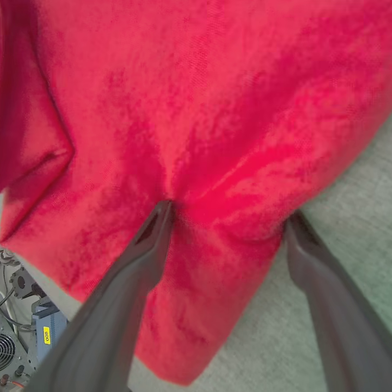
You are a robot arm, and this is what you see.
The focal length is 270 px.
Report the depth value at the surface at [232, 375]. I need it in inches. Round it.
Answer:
It's roughly 5 in from the lens.
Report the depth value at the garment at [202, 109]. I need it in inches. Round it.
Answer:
It's roughly 4 in from the lens.
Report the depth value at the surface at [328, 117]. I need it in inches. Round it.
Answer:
It's roughly 3 in from the lens.
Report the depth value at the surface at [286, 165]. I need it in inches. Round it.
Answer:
It's roughly 3 in from the lens.
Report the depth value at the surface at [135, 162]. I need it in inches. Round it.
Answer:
It's roughly 5 in from the lens.
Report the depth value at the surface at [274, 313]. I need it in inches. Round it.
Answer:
It's roughly 4 in from the lens.
